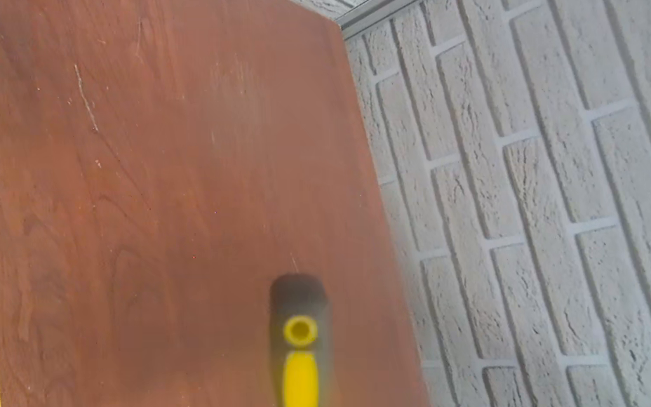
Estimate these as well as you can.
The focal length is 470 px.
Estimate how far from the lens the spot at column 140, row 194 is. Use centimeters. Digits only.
36.3

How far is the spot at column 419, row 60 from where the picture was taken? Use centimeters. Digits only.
79.7

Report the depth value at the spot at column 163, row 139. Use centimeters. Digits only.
40.2

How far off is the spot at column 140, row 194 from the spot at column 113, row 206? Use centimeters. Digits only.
3.0

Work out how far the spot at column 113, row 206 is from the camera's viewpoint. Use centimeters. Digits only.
33.7

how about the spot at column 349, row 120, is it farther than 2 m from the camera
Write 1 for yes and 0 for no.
0

